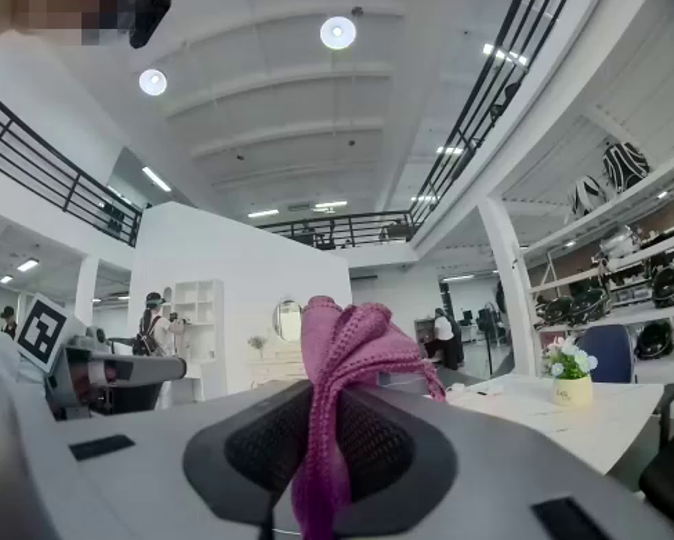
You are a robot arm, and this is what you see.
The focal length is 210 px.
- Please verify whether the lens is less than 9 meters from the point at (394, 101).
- yep
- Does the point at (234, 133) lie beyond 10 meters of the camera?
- nope
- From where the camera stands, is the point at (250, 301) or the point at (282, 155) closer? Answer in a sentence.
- Looking at the point at (250, 301) and the point at (282, 155), the camera sits closer to the point at (250, 301).
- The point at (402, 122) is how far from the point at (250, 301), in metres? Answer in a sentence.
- In the real scene, the point at (250, 301) and the point at (402, 122) are separated by 5.22 meters, point to point.
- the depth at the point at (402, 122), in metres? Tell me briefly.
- The scene depth at the point at (402, 122) is 4.41 meters.
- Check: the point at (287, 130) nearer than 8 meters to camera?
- yep
